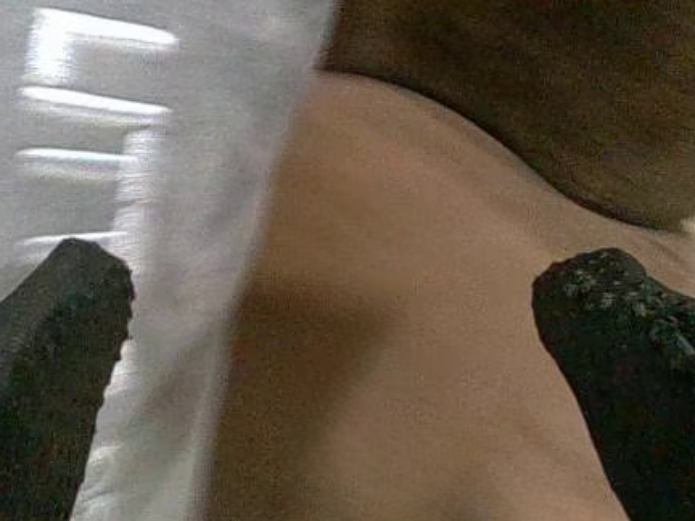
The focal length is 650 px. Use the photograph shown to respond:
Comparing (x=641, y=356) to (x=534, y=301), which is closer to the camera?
(x=641, y=356)

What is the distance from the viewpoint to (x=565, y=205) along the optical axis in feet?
1.887

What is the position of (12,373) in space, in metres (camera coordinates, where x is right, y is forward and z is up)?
(-0.034, 0.065, -0.012)

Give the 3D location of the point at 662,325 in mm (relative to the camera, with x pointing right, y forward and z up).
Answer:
(36, 80, -8)

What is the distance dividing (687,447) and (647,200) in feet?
1.752

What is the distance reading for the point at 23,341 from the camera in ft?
0.226

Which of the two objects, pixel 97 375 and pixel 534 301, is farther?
pixel 534 301

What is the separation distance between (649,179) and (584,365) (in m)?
0.504

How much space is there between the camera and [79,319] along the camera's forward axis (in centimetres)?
8.1

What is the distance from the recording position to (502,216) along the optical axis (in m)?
0.545

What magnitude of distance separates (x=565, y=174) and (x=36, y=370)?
0.589 metres

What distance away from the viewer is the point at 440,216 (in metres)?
0.530

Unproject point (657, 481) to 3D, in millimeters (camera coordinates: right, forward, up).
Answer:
(36, 81, -26)

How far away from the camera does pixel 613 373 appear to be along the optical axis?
0.291 feet

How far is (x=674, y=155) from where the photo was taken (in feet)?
1.719

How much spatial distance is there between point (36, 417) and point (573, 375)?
0.073m

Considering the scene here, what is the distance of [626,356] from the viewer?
8.6 centimetres

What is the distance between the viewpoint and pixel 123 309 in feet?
0.323

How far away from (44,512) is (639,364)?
71mm
